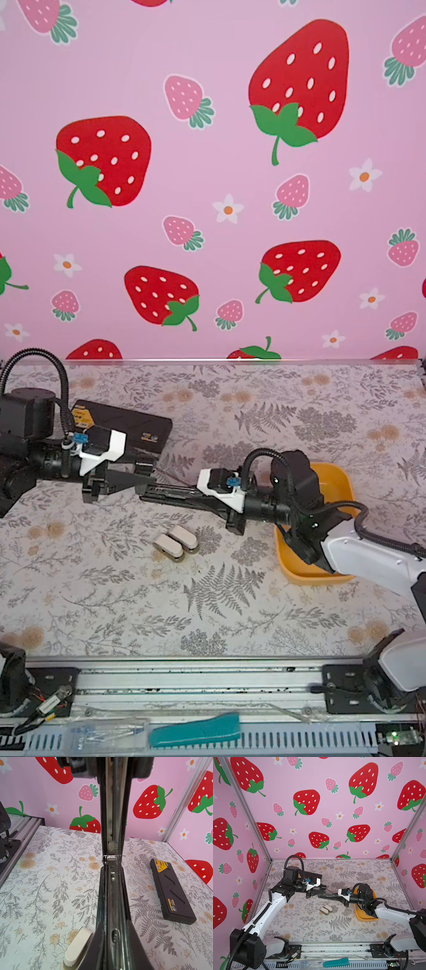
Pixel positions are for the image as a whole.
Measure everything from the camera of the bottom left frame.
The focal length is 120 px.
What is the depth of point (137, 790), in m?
0.603
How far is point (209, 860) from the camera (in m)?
0.545
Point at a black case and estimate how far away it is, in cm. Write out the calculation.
Location: (172, 891)
Endpoints: (152, 859), (182, 923)
Size in pixels = √((182 - 152)² + (923 - 859)²) = 71 px
True size ≈ 24.3 cm
Depth = focal length · true size / size in pixels = 120 · 24.3 / 71 = 41.1 cm
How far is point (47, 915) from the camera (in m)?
0.269
